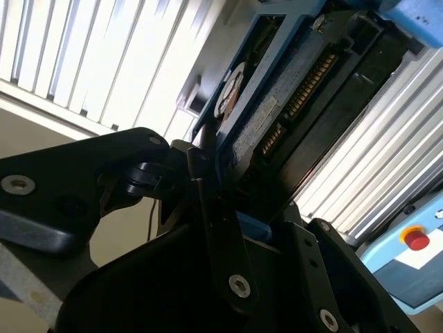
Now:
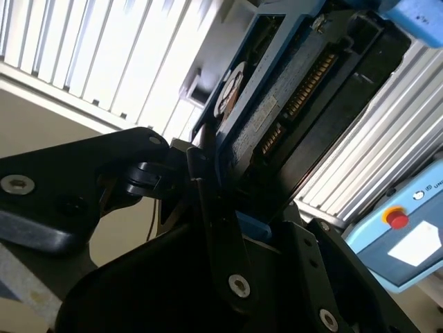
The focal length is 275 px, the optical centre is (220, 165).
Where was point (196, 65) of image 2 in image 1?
[195, 72]
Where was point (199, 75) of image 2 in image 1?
[198, 83]
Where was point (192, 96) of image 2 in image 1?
[190, 107]
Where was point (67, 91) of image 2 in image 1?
[51, 101]
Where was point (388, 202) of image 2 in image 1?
[406, 221]
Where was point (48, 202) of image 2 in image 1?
on the gripper
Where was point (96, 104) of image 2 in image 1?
[84, 115]
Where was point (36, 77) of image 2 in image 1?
[16, 85]
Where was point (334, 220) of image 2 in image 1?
[346, 238]
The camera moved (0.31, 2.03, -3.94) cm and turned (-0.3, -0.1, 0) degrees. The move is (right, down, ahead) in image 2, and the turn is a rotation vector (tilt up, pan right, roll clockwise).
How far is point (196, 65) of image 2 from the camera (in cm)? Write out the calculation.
Same point in image 1: (195, 72)
Lens distortion: small
Corrected for the turn = (195, 72) rotated by (0.3, 0.1, 0) degrees = (195, 70)
Disparity in y = 70 - 65 = 5 px, too small to triangulate
Depth by eye ≈ 35.1 cm
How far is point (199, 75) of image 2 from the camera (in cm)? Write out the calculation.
Same point in image 1: (198, 83)
Lens distortion: small
Corrected for the turn = (198, 83) rotated by (0.3, 0.1, 0) degrees = (198, 81)
Disparity in y = 81 - 75 = 6 px, too small to triangulate
Depth by eye ≈ 35.5 cm
